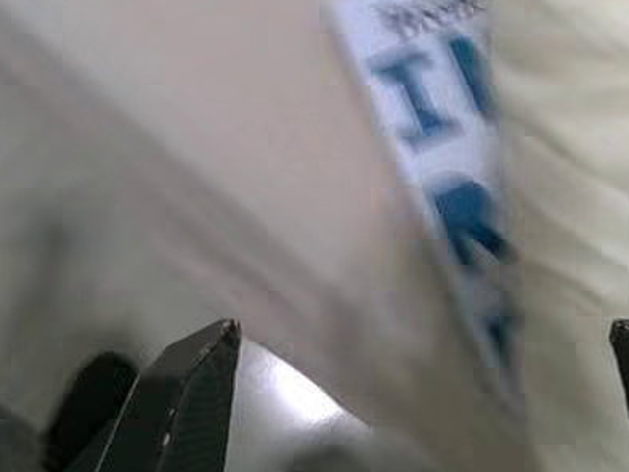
Q: Estimate the camera's range to point x=493, y=252. Use a full sentence.
A: The estimated depth of point x=493, y=252 from the camera is 21.9 cm.
Q: Estimate the camera's range to point x=485, y=113. Use a full sentence.
A: The estimated depth of point x=485, y=113 from the camera is 23.4 cm.
Q: Estimate the camera's range to point x=188, y=358. Use a full sentence.
A: The estimated depth of point x=188, y=358 from the camera is 9.3 cm.
Q: Estimate the camera's range to point x=486, y=268. Use a full sentence.
A: The estimated depth of point x=486, y=268 from the camera is 21.8 cm.
Q: Estimate the camera's range to point x=172, y=419. Use a full sentence.
A: The estimated depth of point x=172, y=419 from the camera is 8.0 cm.
Q: Estimate the camera's range to point x=138, y=439. Use a full sentence.
A: The estimated depth of point x=138, y=439 from the camera is 7.8 cm.
Q: How far is it from point x=188, y=358 over to point x=437, y=326? Use a full sentence.
A: Point x=188, y=358 and point x=437, y=326 sit about 14.4 cm from each other.
